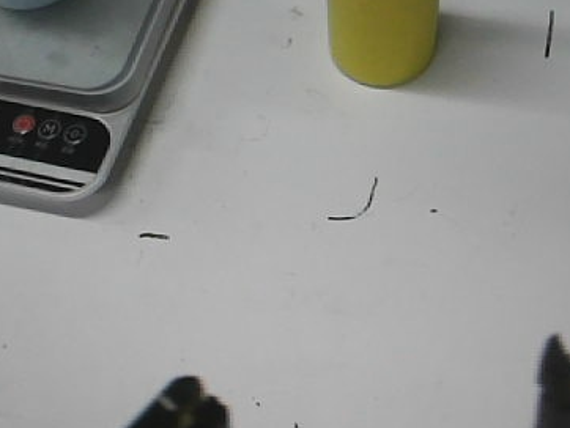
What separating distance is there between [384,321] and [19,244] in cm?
19.4

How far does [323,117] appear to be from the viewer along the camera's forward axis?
44.4cm

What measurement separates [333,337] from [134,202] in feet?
0.43

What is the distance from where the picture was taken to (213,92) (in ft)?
1.50

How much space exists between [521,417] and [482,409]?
0.02 meters

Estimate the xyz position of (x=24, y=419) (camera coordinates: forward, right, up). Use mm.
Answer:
(373, -119, -95)

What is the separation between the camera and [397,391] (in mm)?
361

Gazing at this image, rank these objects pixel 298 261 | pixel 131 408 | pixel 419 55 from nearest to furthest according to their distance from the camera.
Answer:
pixel 131 408
pixel 298 261
pixel 419 55

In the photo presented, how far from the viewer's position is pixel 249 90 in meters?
0.46

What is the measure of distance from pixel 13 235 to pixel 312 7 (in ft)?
0.72

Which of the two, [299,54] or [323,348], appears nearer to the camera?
[323,348]

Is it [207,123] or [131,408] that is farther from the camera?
[207,123]

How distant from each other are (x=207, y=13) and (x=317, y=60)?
78 millimetres

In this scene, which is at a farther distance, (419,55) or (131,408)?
(419,55)

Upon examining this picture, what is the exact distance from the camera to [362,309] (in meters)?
0.38

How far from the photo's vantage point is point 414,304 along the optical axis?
382 millimetres

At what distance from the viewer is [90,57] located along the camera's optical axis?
0.43 m

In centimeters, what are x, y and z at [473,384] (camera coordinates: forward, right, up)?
(35.9, 8.9, -8.1)

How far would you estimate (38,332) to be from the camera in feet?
1.29

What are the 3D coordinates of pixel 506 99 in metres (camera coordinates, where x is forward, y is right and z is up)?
(0.439, 0.128, 0.066)

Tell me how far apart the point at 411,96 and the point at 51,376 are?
24.3 cm

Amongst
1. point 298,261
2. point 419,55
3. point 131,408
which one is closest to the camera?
point 131,408

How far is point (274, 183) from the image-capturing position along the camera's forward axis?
42.5cm
